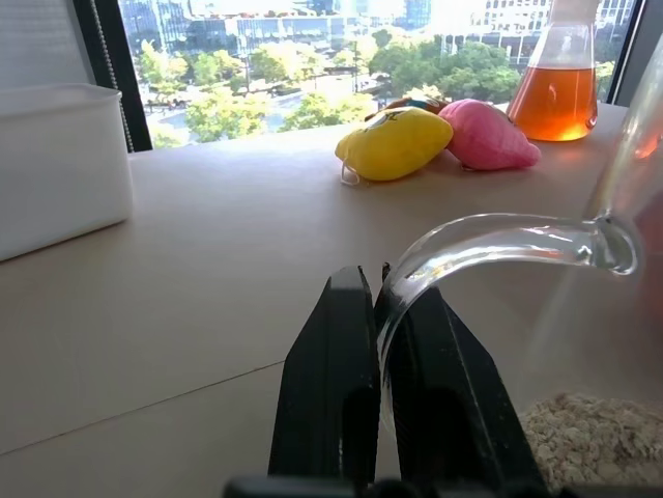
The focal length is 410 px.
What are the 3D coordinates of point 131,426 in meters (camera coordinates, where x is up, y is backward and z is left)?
(-0.067, -0.148, 0.079)

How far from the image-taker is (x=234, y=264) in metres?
0.248

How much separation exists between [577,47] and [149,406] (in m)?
0.492

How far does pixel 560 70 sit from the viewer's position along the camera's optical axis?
0.411 meters

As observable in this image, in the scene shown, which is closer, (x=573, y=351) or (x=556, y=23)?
(x=573, y=351)

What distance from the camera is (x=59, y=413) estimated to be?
155 millimetres

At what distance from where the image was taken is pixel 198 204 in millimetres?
336

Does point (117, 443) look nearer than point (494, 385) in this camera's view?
No

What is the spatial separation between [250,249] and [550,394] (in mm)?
189

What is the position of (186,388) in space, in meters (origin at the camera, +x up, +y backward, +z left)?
(-0.058, -0.163, 0.063)

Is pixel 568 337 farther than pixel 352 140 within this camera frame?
No

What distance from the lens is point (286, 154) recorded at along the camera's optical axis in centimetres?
44.5

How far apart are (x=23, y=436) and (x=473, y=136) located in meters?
0.359

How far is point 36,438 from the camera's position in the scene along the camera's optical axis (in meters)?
0.145

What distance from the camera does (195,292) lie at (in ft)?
0.734

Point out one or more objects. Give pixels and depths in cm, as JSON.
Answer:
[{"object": "pink toy", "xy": [486, 135], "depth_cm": 34.9}, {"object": "oatmeal", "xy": [592, 442], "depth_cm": 11.9}]

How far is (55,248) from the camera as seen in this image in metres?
0.277

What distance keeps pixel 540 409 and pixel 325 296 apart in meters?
0.099
